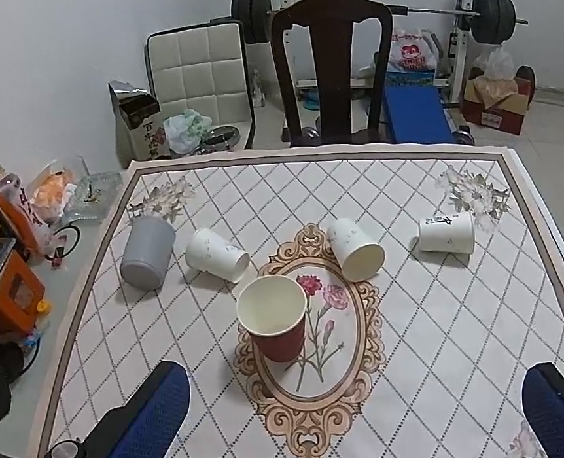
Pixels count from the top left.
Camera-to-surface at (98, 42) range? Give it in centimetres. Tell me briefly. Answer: It's 113.8 centimeters away.
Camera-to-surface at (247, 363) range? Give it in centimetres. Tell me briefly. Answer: It's 55.5 centimeters away.
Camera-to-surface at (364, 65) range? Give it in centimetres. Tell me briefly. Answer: It's 233.2 centimeters away.
